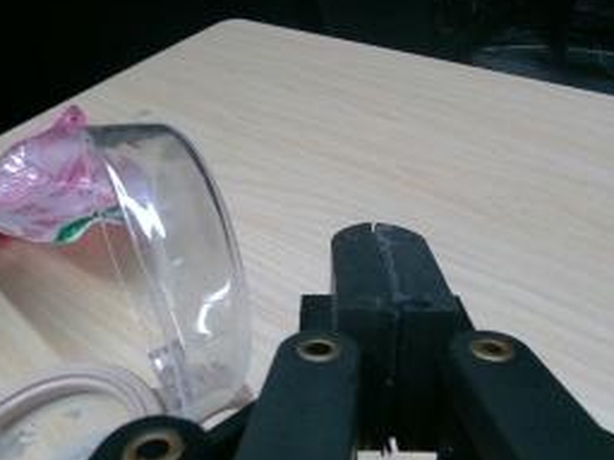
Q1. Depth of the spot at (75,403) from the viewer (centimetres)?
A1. 19

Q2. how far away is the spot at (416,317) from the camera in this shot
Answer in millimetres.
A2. 79

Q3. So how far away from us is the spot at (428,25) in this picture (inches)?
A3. 62

